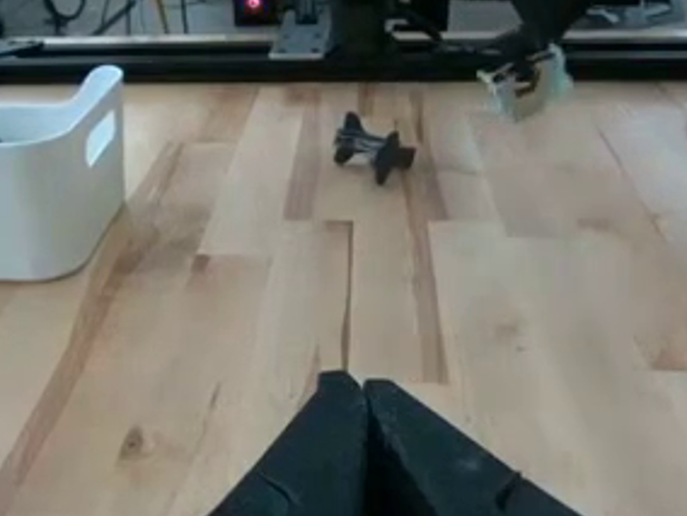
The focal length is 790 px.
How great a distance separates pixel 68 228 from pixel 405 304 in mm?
189

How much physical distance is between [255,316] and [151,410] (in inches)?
3.41

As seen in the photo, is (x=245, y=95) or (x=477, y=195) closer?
(x=477, y=195)

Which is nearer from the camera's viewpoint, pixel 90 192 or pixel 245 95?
pixel 90 192

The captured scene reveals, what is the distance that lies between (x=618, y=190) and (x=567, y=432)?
0.265 m

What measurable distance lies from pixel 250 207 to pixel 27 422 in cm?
23.3

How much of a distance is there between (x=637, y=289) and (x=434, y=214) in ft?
0.435

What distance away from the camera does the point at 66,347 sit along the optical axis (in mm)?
364

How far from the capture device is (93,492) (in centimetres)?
27.9

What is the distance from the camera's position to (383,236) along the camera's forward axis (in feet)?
1.530

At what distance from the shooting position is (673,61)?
2.476 ft

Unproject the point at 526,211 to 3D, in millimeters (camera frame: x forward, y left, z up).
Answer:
(497, -112, 28)

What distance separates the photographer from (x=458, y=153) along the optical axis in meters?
0.577

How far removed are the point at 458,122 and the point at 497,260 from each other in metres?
0.222

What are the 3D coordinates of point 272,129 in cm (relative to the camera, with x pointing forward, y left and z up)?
(62.9, 5.8, 10.3)

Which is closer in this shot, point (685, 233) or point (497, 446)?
point (497, 446)

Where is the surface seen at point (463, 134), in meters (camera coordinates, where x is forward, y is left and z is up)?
(0.611, -0.090, 0.094)

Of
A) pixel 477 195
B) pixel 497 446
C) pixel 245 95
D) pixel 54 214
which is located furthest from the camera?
pixel 245 95

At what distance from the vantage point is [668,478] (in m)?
0.283

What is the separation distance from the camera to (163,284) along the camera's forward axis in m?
0.425

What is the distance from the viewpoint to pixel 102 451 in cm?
29.6

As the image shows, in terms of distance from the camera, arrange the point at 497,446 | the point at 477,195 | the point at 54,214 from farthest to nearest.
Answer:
the point at 477,195
the point at 54,214
the point at 497,446

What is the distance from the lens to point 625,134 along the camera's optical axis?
2.035 feet
